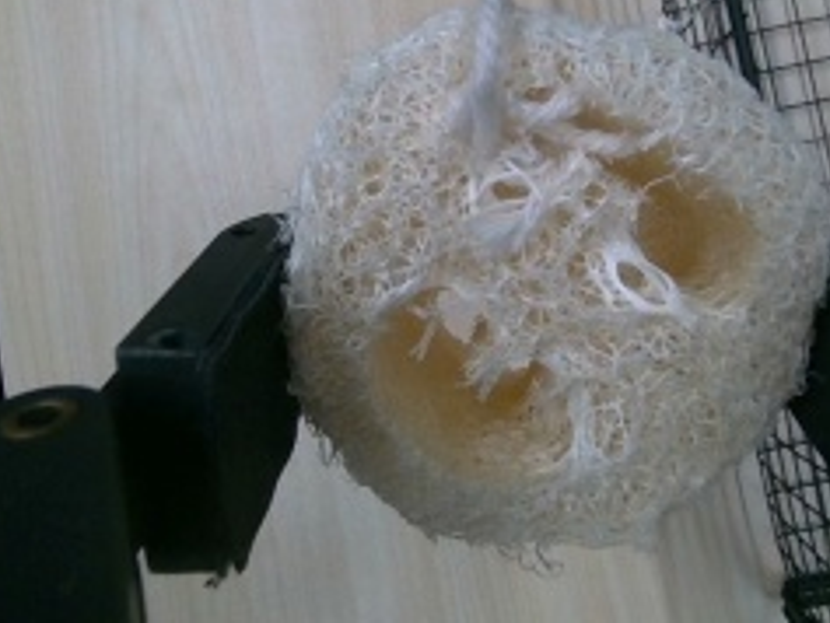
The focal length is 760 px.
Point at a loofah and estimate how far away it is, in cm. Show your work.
Pixel: (565, 215)
Opposite edges: (470, 541), (626, 29)
Apparent span = sqrt((626 - 470)**2 + (541 - 29)**2) = 535 px
True span ~ 5.1 cm
Distance = focal length * true span / apparent span = 760 * 5.1 / 535 = 7.2 cm
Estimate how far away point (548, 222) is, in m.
0.069
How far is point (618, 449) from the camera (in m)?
0.072
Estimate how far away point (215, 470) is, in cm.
6.8
